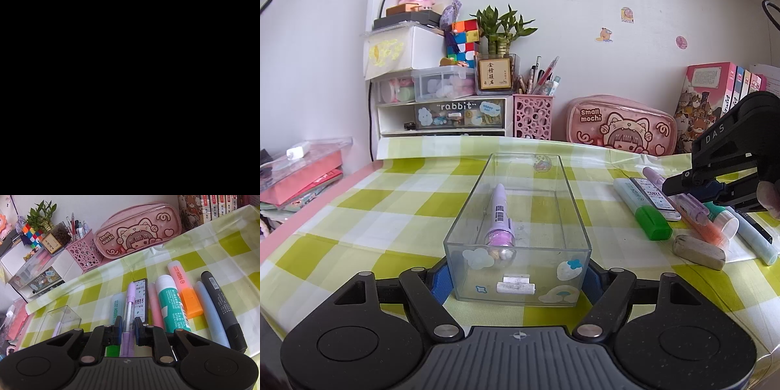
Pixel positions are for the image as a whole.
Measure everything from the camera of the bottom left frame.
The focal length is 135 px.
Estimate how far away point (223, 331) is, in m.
0.111
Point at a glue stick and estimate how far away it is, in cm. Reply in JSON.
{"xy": [171, 307], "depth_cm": 15.1}
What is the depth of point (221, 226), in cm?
18.8
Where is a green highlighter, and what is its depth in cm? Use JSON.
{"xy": [116, 309], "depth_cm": 21.3}
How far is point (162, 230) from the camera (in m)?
0.300
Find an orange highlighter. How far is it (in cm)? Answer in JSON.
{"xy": [185, 293], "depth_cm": 17.2}
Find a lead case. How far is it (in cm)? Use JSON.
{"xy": [140, 300], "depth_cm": 21.4}
